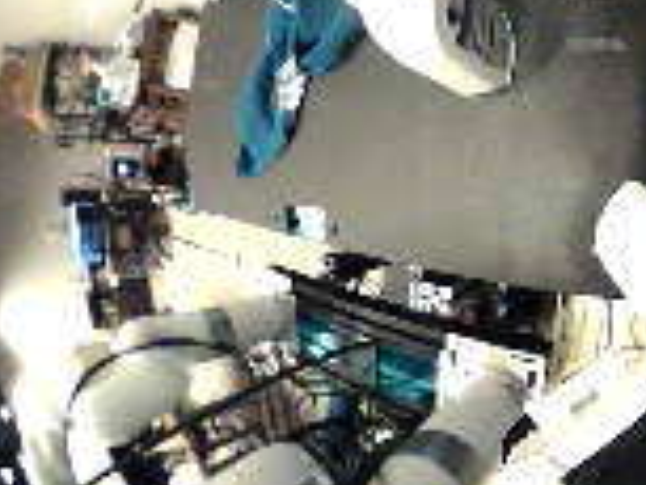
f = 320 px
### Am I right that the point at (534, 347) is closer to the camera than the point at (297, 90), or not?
Yep.

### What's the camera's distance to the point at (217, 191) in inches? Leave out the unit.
28.3

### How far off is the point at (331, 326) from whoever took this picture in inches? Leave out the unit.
22.2

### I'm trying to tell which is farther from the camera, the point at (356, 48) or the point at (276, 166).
point at (276, 166)

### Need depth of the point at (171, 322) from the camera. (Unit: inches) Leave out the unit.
20.6

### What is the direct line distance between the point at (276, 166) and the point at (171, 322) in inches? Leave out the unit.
12.1

